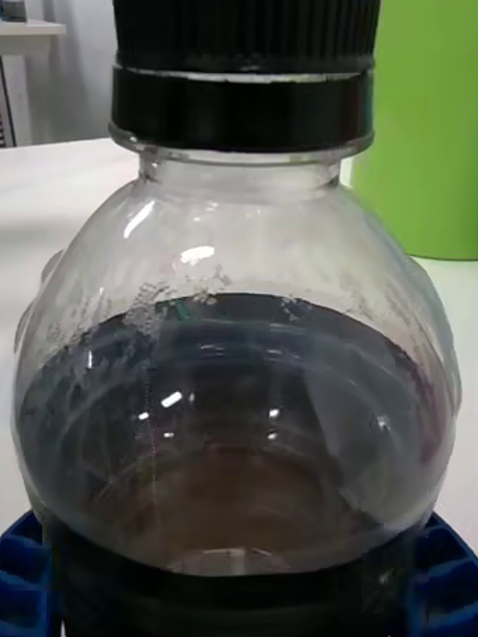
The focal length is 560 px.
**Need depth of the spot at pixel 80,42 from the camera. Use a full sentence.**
The spot at pixel 80,42 appears at a camera distance of 167.3 centimeters.

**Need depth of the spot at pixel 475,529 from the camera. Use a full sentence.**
The spot at pixel 475,529 appears at a camera distance of 21.3 centimeters.

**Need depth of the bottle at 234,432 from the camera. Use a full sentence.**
The bottle at 234,432 appears at a camera distance of 7.6 centimeters.

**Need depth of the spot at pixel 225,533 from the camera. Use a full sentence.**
The spot at pixel 225,533 appears at a camera distance of 7.6 centimeters.

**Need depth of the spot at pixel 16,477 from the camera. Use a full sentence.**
The spot at pixel 16,477 appears at a camera distance of 22.6 centimeters.

